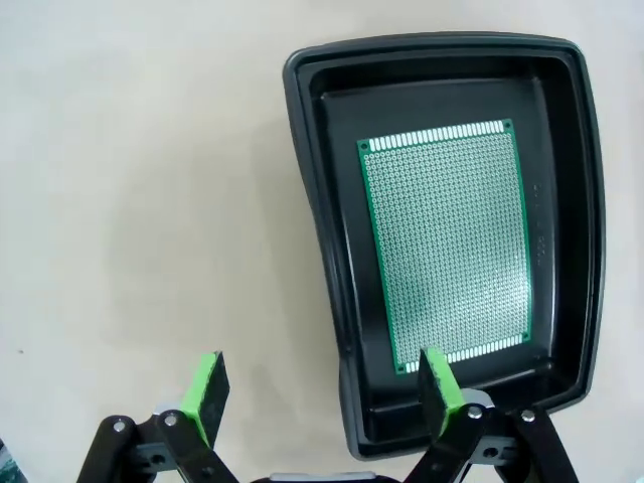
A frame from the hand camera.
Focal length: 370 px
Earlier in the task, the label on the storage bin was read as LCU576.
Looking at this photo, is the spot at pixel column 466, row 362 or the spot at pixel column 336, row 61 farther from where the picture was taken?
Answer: It's the spot at pixel column 466, row 362.
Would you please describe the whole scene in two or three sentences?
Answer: A black tray sits on a pale surface, and a green-edged perforated circuit board lies inside it. Two dark gripper fingers with bright green pads reach in from the bottom of the view, with open space between them.
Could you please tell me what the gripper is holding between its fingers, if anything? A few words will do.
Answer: Nothing, it is empty
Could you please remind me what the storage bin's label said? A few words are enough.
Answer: It said LCU576
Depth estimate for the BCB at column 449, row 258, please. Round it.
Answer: 17cm from the camera.
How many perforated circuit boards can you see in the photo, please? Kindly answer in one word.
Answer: One
